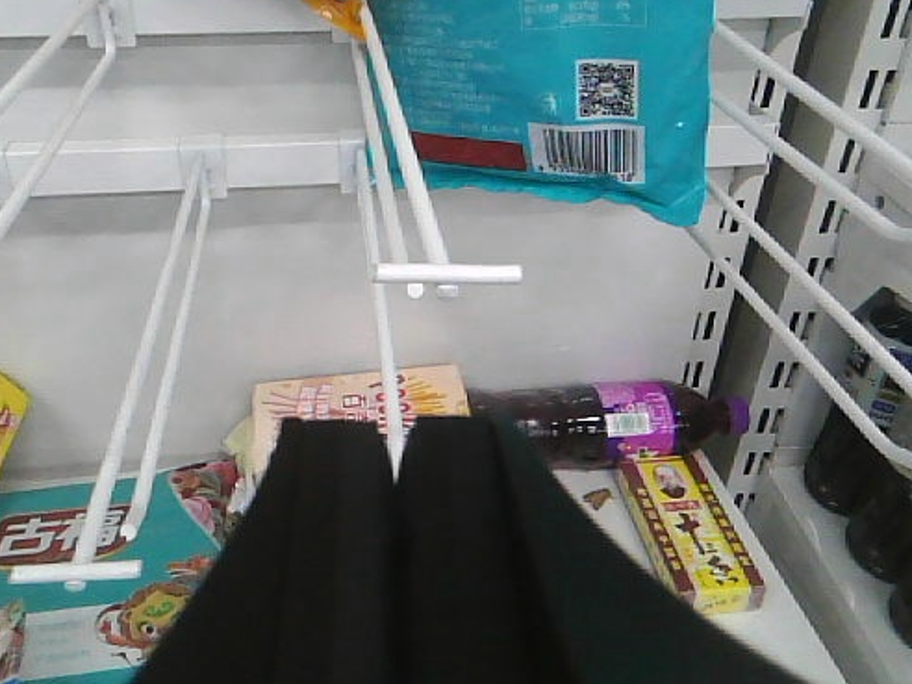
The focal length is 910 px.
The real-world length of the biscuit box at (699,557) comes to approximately five inches.
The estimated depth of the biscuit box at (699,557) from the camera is twenty-four inches.
